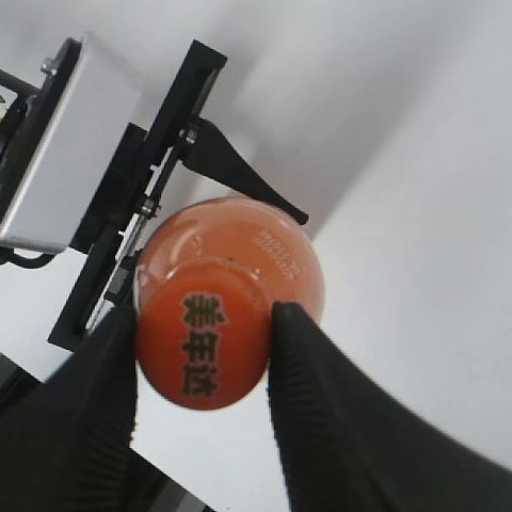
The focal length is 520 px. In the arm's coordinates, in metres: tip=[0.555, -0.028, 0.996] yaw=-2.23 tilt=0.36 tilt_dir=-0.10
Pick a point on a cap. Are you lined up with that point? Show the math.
Cap: pixel (203, 346)
Going straight down, the gripper lands at: (205, 345)
Offset right in the picture ≈ 0.003 m
Offset up in the picture ≈ 0.003 m
Picture right, in the arm's axes = (cos(yaw), sin(yaw)) = (cos(-2.23), sin(-2.23)) = (-0.612, -0.790)
Picture up, in the arm's axes = (-sin(yaw), cos(yaw)) = (0.790, -0.612)
Move = offset right × picture right + offset up × picture up = 0.003 × (-0.612, -0.790) + 0.003 × (0.790, -0.612) = (0.001, -0.004) m
Goal = tip + move = (0.555, -0.028) + (0.001, -0.004) = (0.556, -0.032) m
Length of the move = √(0.001² + (-0.004)²) = 0.004 m
Lined up (within 0.02 m)? 0.004 < 0.02, so yes
